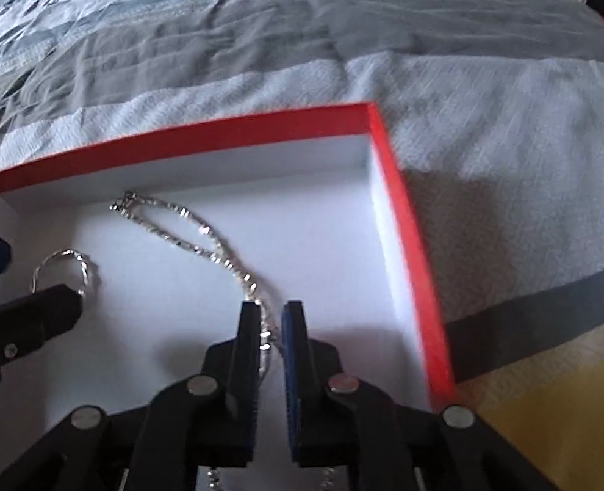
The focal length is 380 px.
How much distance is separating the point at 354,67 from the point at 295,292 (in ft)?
0.511

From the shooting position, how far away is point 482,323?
12.9 cm

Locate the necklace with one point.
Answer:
(183, 223)

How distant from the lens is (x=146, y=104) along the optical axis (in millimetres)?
218

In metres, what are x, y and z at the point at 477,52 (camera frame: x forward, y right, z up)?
(0.232, 0.135, 0.140)

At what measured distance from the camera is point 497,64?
22.3 cm

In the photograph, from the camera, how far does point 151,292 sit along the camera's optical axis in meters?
0.150

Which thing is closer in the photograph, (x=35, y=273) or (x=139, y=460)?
(x=139, y=460)

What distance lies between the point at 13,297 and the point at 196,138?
12.8 centimetres

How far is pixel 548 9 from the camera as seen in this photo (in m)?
0.284

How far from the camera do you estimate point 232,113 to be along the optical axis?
20.3 cm

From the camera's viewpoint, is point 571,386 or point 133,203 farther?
point 133,203

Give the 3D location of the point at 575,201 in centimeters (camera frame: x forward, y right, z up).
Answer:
(15.1, 13.9, 1.8)

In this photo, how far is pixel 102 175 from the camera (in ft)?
0.518

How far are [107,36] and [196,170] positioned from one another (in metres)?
0.274

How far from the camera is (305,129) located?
0.146 m

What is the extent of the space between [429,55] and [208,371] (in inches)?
9.57

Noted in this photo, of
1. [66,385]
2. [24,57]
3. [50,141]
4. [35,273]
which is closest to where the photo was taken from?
[66,385]
